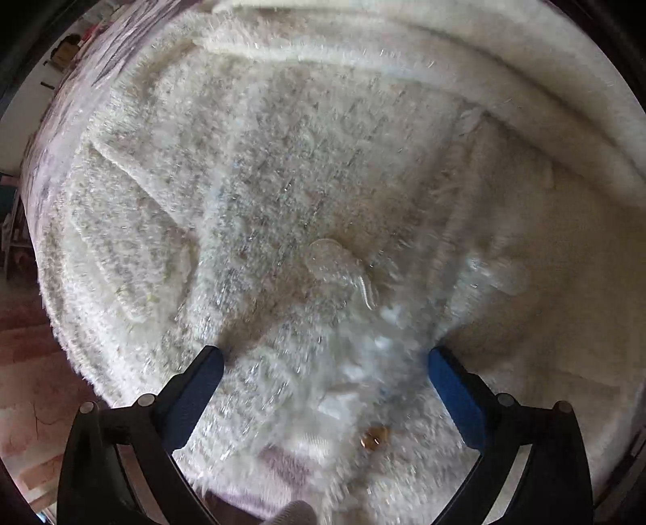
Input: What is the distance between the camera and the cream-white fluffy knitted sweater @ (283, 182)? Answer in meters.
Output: About 0.098 meters.
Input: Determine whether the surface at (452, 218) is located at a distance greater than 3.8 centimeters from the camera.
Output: Yes.
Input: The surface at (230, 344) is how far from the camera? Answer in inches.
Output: About 4.0 inches.
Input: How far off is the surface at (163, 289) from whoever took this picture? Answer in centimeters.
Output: About 10.4 centimeters.
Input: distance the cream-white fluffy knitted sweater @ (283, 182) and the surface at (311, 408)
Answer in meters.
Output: About 0.099 meters.
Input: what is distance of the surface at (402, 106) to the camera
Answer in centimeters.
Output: About 9.0 centimeters.
